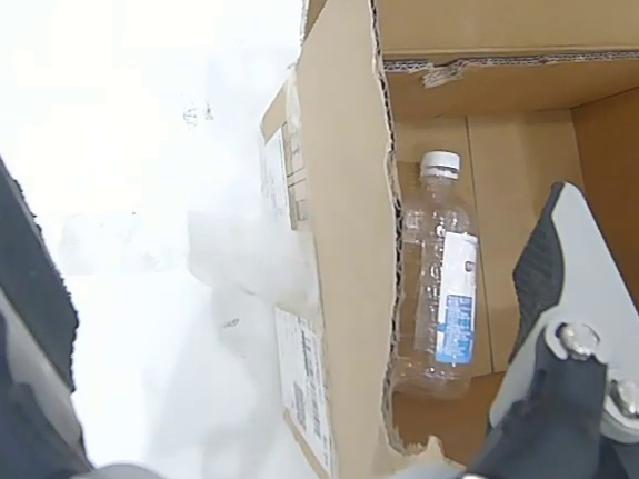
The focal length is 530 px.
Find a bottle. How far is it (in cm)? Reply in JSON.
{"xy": [437, 229], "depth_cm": 39.8}
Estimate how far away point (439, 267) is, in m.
0.39
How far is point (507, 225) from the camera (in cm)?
46.2
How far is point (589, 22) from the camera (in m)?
0.30
